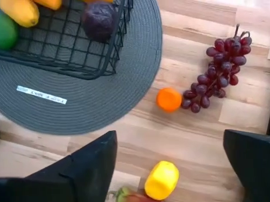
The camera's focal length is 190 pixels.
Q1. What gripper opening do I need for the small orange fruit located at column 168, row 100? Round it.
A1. About 4 centimeters across.

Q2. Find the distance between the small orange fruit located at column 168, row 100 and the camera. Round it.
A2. Roughly 32 centimeters from the viewpoint.

